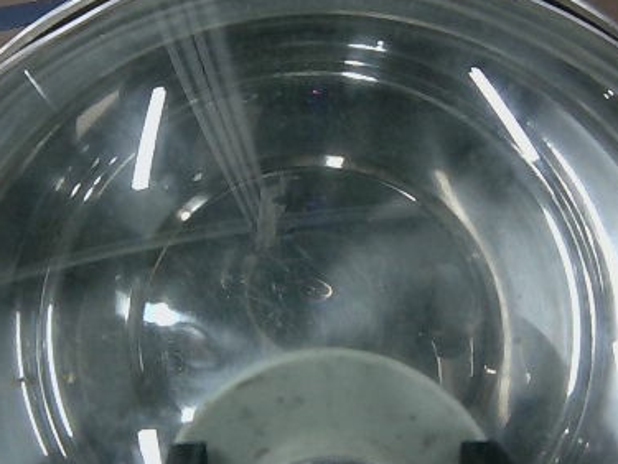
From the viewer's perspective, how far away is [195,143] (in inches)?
8.59

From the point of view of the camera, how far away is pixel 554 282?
23.8cm

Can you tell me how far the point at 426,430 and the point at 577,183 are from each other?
9.7cm

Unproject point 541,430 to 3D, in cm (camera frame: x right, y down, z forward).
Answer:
(7.5, 6.4, 25.3)

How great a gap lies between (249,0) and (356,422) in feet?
0.324

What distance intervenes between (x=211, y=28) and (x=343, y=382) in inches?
3.60

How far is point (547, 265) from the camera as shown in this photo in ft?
0.775

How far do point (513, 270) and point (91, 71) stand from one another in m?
0.142

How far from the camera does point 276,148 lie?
22.9cm

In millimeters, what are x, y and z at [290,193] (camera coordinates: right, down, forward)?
(-6, -12, 240)

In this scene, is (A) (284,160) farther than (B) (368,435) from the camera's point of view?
Yes

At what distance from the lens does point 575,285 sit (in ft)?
0.765

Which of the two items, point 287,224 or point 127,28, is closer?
point 127,28

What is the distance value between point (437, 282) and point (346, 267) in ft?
0.099

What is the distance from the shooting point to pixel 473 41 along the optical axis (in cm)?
18.7

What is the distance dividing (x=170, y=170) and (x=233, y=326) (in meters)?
0.058

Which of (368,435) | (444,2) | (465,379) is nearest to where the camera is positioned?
(368,435)

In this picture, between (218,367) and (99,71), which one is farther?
(218,367)

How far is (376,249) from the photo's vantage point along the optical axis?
0.813 feet

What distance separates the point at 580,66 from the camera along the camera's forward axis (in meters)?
0.183

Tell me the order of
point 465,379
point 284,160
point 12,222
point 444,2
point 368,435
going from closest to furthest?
point 368,435, point 444,2, point 12,222, point 284,160, point 465,379

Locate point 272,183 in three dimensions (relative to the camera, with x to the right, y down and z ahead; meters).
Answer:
(-0.011, -0.015, 0.238)

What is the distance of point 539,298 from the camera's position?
24.3 cm
